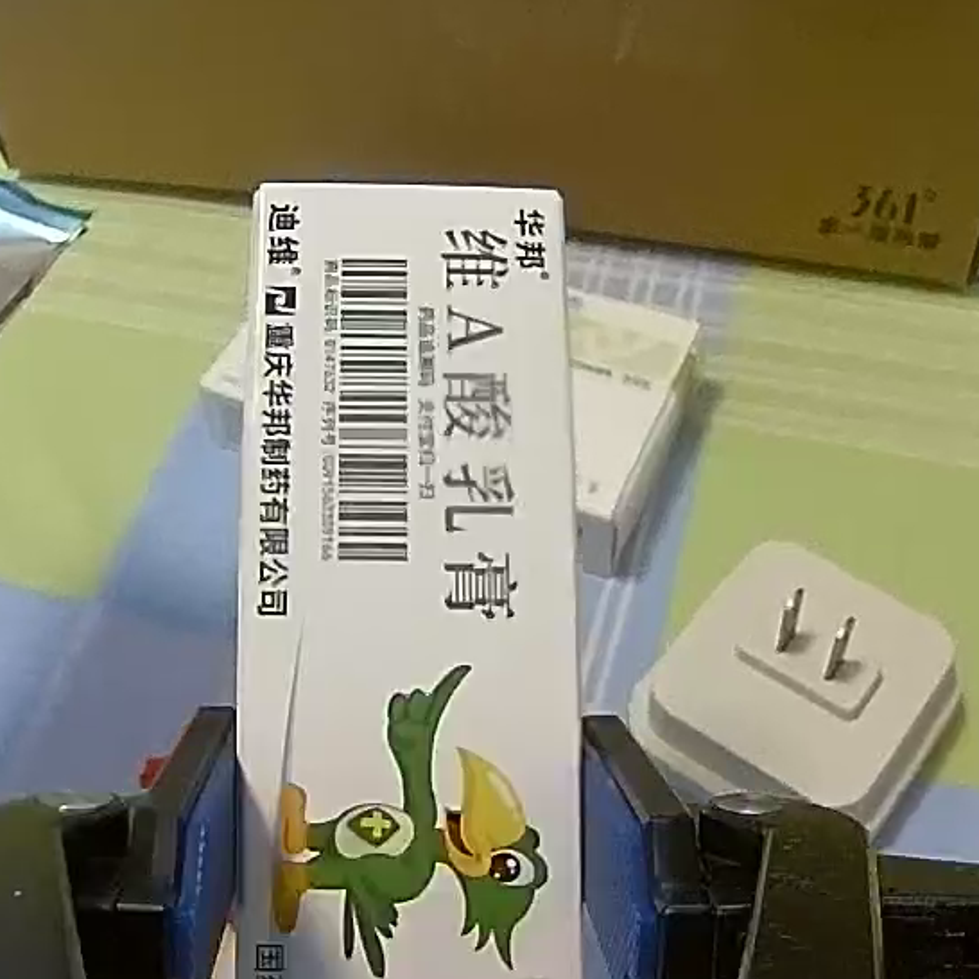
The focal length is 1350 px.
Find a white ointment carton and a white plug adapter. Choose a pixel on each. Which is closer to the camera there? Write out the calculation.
White ointment carton: pixel (411, 510), depth ≈ 13.8 cm
White plug adapter: pixel (798, 680), depth ≈ 27.9 cm
Depths: 13.8 < 27.9
Closer: white ointment carton
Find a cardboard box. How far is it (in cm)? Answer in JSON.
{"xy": [483, 24], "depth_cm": 36.2}
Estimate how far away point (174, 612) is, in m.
0.345
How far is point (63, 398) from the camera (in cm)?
40.0
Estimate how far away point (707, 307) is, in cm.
39.6
